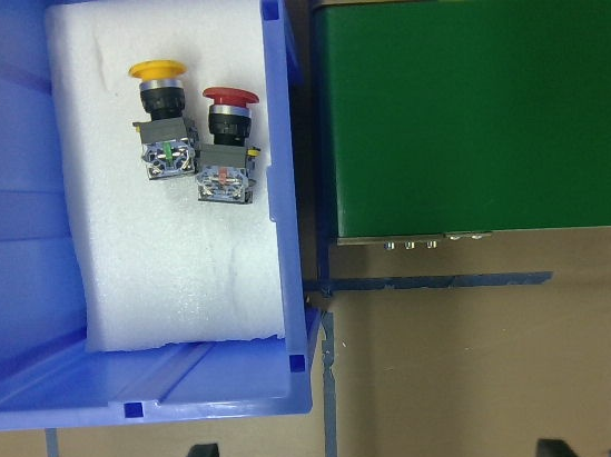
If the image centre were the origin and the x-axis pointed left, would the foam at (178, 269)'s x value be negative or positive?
positive
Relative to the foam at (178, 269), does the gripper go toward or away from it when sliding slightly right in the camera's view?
away from
